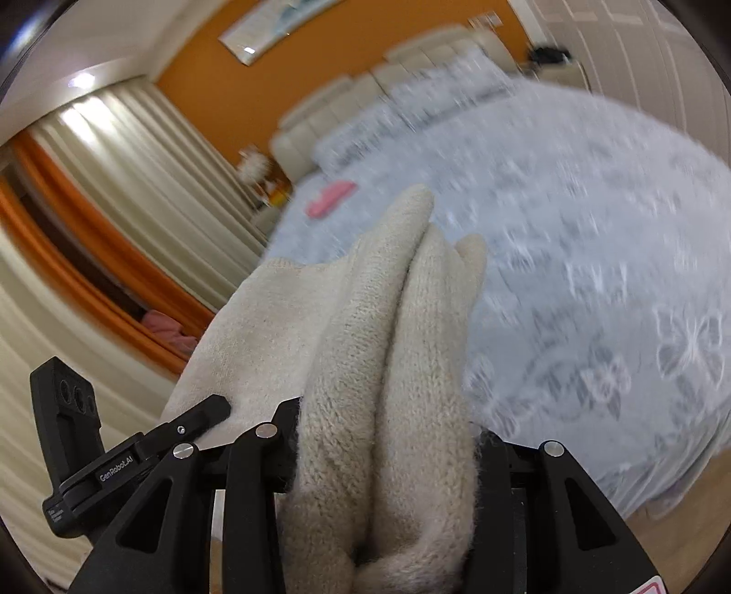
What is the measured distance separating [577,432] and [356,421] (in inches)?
13.26

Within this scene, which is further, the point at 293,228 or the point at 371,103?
the point at 371,103

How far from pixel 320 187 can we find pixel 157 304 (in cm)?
118.4

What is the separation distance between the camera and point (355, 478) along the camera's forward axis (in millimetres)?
66

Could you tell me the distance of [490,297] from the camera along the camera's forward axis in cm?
45.5

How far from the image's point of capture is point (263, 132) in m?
1.927

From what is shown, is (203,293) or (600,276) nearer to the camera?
(600,276)

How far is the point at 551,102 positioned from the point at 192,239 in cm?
215.1

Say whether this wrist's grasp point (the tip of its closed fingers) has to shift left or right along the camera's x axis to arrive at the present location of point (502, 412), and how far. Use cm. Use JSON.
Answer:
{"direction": "right", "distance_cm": 18.1}

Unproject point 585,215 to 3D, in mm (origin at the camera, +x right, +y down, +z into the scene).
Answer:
(431, -181, 413)

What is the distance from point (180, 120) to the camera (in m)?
1.669

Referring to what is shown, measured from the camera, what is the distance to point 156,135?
1419mm

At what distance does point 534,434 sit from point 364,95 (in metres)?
1.997

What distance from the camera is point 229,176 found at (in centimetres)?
213.3

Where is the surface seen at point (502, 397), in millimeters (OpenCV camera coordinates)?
(186, 123, 344)

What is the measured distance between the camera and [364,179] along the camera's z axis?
3.857ft

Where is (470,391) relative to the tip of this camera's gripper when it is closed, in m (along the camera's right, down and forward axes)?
(0.149, 0.085, 0.249)

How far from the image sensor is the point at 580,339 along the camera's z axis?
1.034 ft

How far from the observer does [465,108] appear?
3.773 ft

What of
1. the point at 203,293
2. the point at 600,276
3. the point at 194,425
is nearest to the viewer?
the point at 194,425

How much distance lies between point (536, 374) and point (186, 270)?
5.965ft

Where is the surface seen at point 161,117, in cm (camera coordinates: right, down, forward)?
(-171.1, -158.0, 147.1)

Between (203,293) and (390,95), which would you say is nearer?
(390,95)

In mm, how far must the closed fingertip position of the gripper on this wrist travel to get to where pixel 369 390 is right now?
50

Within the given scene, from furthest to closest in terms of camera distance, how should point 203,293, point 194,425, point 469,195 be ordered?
point 203,293, point 469,195, point 194,425

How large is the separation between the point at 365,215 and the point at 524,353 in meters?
0.719

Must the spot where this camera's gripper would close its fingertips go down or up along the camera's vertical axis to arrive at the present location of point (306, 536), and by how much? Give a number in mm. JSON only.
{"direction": "down", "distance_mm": 23}
